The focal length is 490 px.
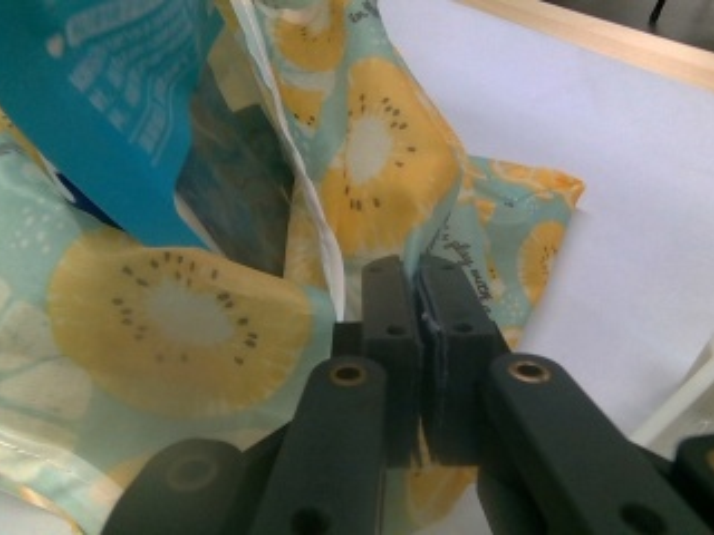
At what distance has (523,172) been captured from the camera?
242mm

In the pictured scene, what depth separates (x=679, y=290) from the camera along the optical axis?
0.681ft

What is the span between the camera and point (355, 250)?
12.3 cm

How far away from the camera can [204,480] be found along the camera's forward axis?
5.4 cm

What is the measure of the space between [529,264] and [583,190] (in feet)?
0.172

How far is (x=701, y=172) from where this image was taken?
245 millimetres

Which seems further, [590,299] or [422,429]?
[590,299]

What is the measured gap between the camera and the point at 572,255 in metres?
0.229

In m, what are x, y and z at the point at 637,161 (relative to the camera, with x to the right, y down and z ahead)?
(0.152, -0.058, 0.259)

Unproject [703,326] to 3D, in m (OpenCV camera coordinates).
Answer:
(0.143, 0.024, 0.196)

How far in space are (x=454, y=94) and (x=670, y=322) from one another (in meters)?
0.202

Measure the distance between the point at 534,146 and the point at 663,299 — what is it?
0.386ft

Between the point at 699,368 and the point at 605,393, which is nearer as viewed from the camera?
the point at 699,368

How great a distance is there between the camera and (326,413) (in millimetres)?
61

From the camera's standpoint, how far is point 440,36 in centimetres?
38.1

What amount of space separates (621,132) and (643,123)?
0.015 m

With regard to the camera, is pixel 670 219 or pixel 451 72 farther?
pixel 451 72
